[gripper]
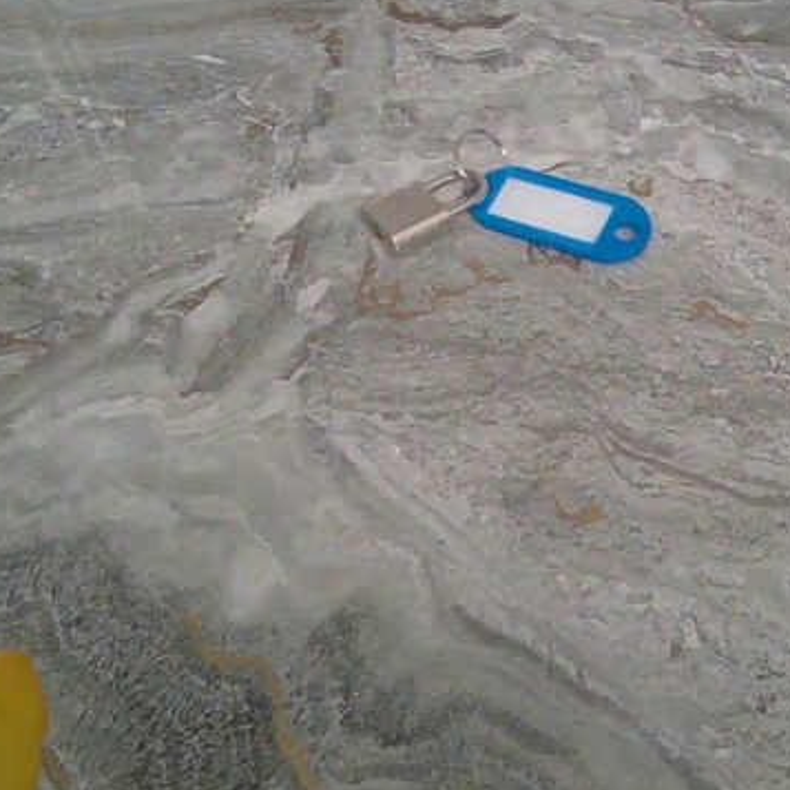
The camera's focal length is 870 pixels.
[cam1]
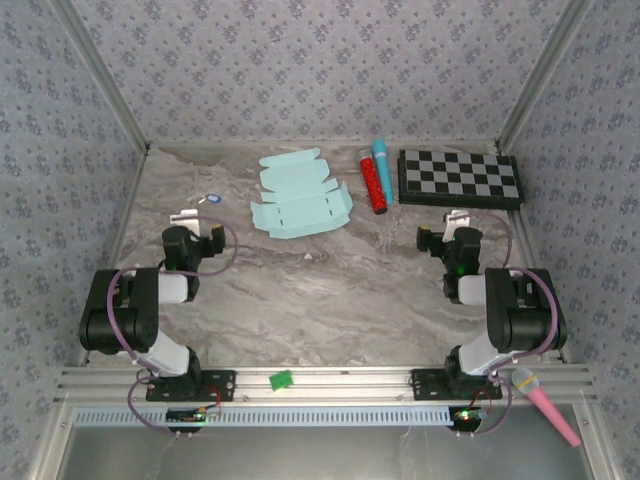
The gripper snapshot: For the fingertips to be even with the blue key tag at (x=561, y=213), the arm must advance 151 mm.
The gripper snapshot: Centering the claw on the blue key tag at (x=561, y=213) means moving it 23 mm right and 13 mm up.
